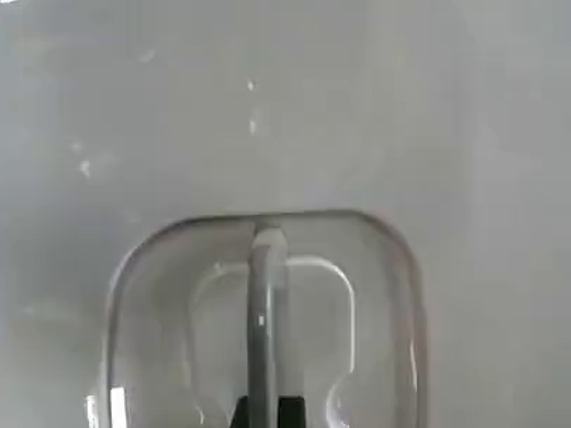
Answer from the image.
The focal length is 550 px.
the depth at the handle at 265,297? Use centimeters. 15.4
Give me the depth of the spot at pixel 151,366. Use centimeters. 15.6
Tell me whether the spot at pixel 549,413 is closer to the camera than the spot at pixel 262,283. No
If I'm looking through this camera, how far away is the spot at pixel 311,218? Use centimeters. 15.8
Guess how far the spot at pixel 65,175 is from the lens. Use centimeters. 14.4
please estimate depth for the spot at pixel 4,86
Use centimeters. 13.8
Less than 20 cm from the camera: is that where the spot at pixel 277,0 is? Yes
